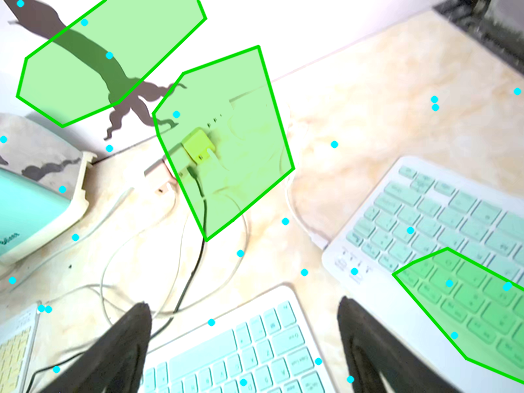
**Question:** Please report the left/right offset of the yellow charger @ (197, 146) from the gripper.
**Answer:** 8.3 cm left, more or less.

